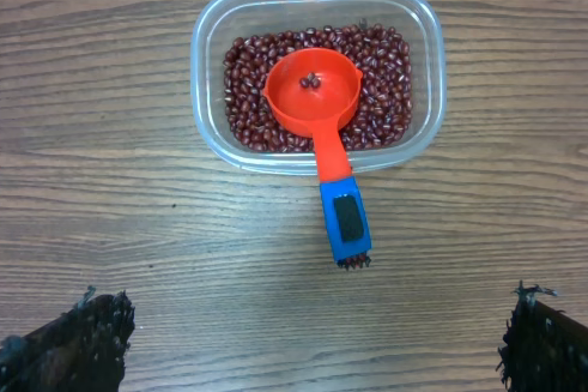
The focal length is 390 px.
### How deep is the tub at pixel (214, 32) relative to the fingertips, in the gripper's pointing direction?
18.9 centimetres ahead.

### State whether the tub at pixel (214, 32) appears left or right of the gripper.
My answer: left.

